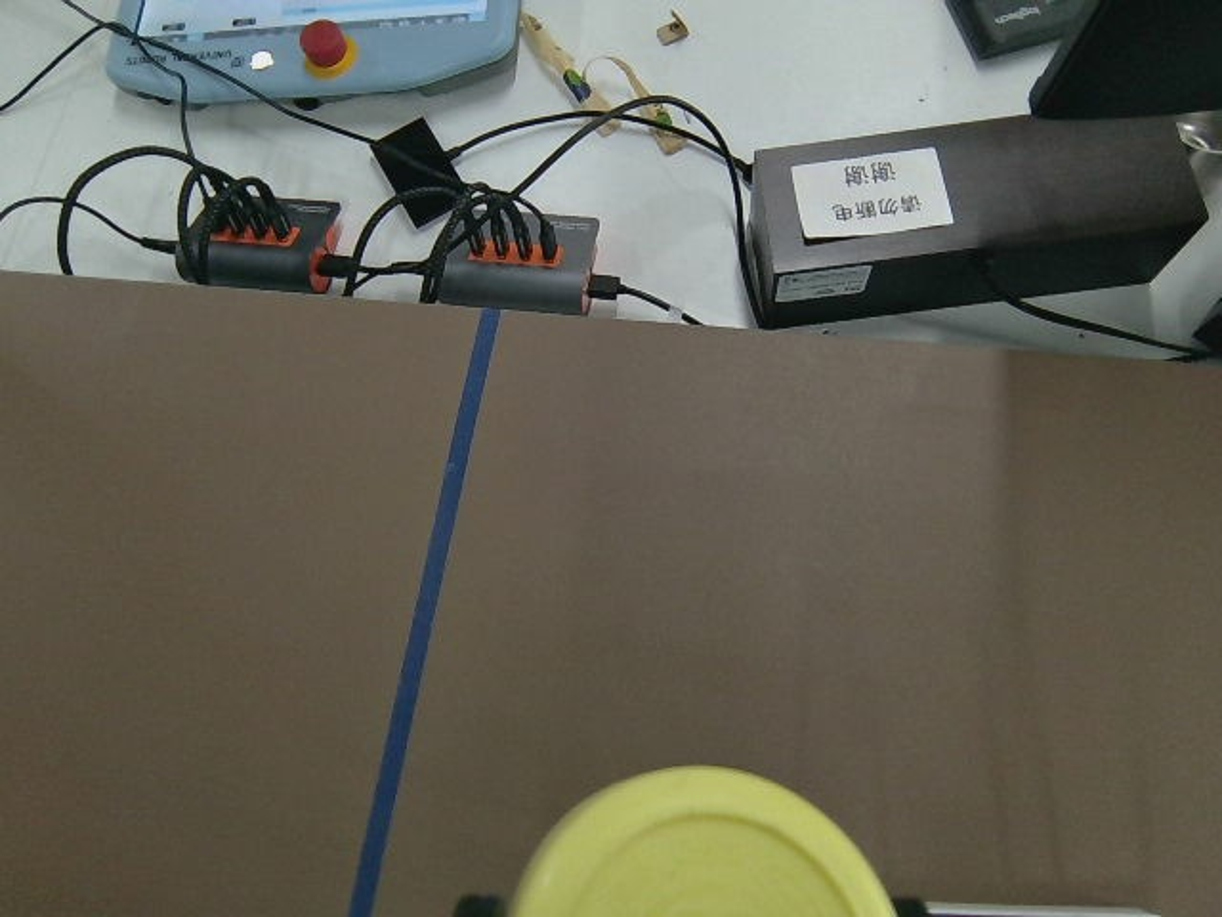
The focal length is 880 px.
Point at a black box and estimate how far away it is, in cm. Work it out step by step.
Pixel: (1072, 205)
Endpoints: (966, 125), (988, 301)
Size in pixels = sqrt((988 - 966)^2 + (301 - 125)^2) = 177 px
Real size ≈ 9.9 cm
Distance = focal length * real size / size in pixels = 880 * 9.9 / 177 = 49.2 cm
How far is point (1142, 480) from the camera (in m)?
0.384
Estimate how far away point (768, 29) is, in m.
0.605
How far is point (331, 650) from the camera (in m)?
0.399
